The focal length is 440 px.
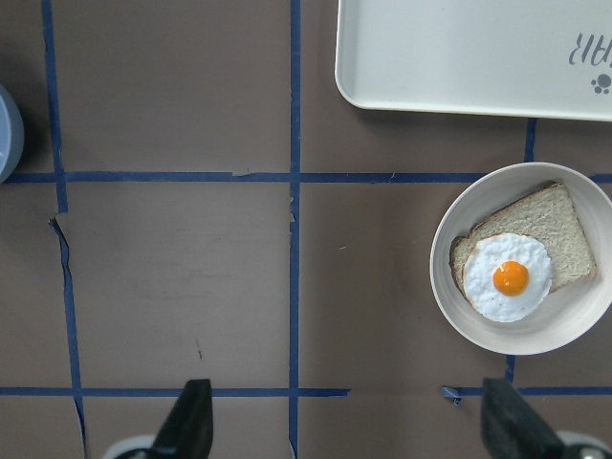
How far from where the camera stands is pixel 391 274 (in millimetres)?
474

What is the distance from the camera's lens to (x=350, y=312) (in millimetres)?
480

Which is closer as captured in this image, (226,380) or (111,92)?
(111,92)

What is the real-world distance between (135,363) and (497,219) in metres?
0.415

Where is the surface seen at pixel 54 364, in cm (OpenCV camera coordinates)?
(-27.9, 14.7, 48.6)

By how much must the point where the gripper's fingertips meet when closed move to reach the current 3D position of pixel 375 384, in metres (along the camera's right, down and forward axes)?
(0.062, 0.114, 0.334)

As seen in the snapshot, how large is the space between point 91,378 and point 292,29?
428mm

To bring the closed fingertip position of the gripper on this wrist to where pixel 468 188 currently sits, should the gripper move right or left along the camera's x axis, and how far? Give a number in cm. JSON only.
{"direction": "right", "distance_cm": 14.3}

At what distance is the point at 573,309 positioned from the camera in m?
0.471

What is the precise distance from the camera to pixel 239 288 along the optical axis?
47.5 cm

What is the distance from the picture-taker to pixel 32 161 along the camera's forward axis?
45.1cm

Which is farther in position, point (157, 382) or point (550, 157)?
point (157, 382)

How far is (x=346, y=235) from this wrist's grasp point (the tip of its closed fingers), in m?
0.312

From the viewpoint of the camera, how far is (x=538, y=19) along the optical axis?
1.420 feet

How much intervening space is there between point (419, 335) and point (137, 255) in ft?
1.033

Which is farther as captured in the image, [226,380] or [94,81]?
[226,380]

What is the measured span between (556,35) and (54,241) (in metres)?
0.550

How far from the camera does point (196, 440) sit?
128mm

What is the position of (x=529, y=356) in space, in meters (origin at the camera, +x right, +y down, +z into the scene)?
(0.245, 0.139, 0.491)

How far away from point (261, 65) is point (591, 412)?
527 mm

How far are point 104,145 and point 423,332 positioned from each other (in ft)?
1.272

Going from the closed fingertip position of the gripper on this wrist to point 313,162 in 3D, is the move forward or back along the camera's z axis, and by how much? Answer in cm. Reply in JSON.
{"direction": "forward", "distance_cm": 29.4}

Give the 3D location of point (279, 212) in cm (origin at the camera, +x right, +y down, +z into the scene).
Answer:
(-3.0, -1.9, 46.2)

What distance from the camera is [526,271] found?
44.3 centimetres

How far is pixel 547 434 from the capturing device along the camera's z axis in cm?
11.1
